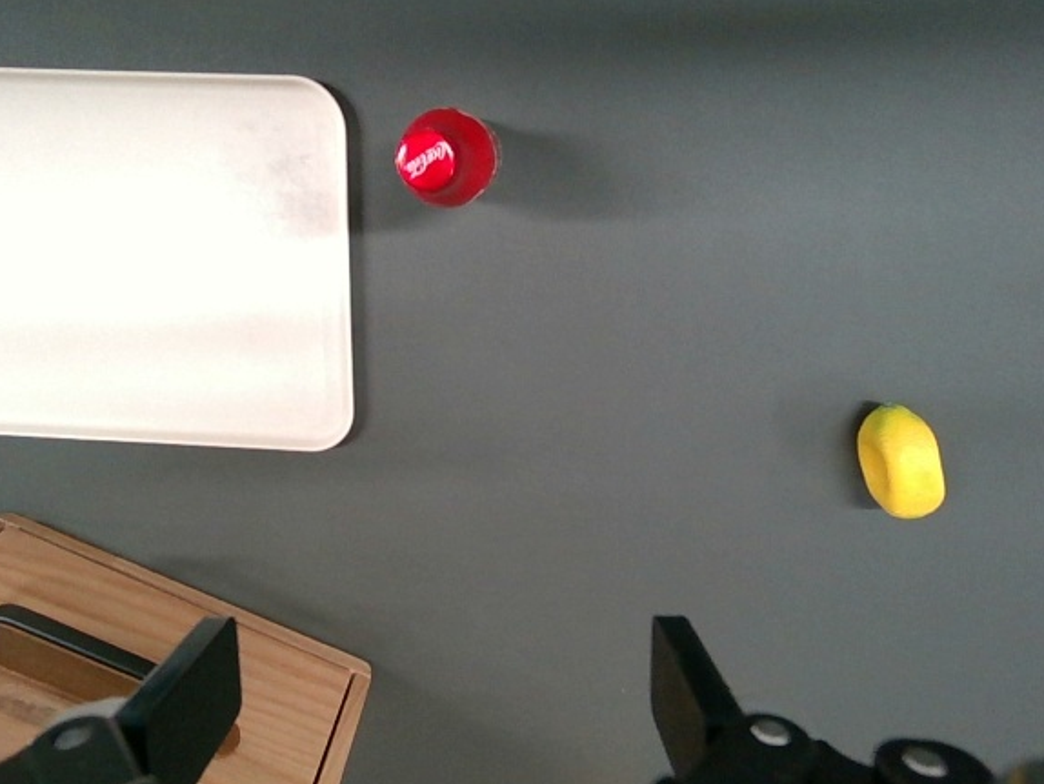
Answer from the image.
To grasp the red cap, the gripper must open about 26 mm.
The depth of the red cap is 301 mm.
